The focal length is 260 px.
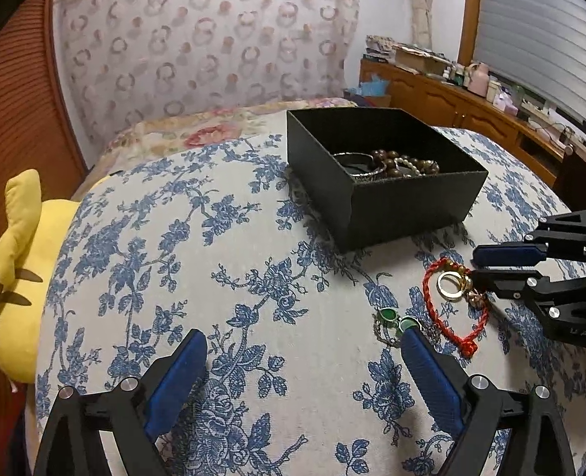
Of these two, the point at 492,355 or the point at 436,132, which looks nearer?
the point at 492,355

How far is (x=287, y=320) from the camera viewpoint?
0.135 metres

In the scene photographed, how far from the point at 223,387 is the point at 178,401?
0.122ft

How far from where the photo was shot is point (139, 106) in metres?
1.509

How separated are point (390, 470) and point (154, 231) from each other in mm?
224

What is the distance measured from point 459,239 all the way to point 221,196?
204 mm

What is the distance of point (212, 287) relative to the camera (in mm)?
150

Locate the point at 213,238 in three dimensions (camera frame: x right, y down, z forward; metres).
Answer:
(-0.058, 0.000, 0.179)

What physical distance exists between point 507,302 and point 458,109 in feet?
4.987

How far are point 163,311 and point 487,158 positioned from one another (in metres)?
0.447

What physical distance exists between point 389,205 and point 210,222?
0.428 feet

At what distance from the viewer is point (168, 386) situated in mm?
70

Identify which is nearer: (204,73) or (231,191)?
(231,191)

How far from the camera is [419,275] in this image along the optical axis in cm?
15.4

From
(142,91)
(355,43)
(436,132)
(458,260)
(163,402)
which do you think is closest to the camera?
(163,402)

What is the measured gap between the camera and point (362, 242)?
16.4cm

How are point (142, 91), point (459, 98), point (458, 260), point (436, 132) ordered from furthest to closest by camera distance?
point (142, 91) > point (459, 98) > point (436, 132) > point (458, 260)

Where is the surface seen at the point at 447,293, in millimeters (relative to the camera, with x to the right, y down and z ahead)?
(100, 34, 141)

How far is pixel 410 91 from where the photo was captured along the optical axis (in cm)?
144.6

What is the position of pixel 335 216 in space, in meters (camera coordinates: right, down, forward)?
(0.027, -0.014, 0.163)

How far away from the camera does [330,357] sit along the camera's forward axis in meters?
0.119

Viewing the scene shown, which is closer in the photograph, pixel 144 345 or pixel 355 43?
pixel 144 345

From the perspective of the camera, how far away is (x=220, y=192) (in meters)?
0.218
